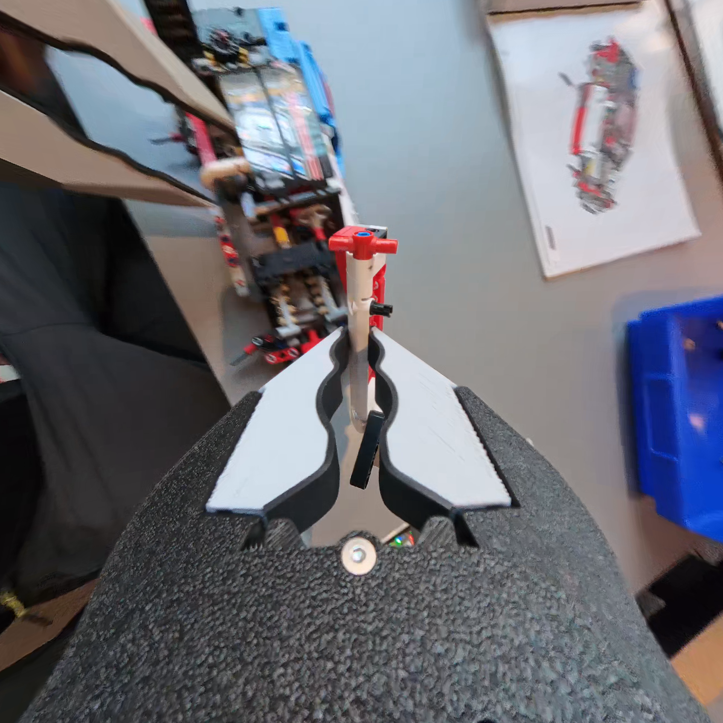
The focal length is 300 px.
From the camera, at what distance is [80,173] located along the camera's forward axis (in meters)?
0.135

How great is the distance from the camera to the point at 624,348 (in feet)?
1.051

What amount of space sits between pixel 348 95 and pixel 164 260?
0.209 m

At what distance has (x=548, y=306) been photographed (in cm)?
30.2

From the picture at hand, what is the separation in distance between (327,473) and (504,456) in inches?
1.70

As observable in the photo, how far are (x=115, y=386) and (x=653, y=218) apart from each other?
1.942ft

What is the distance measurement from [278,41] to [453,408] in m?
0.261

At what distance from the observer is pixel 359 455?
0.142m

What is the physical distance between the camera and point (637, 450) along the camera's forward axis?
32.3 centimetres

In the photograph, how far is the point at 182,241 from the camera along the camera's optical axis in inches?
9.31

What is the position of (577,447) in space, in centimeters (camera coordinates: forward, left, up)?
(30.9, -22.1, -8.8)

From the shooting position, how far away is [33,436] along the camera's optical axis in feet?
0.902

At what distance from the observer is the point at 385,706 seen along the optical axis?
3.7 centimetres

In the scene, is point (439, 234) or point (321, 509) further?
point (439, 234)

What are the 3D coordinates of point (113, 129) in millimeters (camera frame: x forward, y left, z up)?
(227, 185, 173)

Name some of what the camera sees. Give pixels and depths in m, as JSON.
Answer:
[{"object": "red cross-shaped connector", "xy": [362, 243], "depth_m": 0.122}, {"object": "blue plastic bin", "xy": [681, 411], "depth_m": 0.271}, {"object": "grey table", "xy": [430, 156], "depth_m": 0.276}, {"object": "white instruction page", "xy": [586, 149], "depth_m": 0.305}, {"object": "slim white-and-red Lego sub-assembly", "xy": [362, 285], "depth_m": 0.124}]

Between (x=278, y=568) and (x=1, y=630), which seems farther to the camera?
(x=1, y=630)

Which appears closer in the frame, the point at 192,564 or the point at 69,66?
the point at 192,564
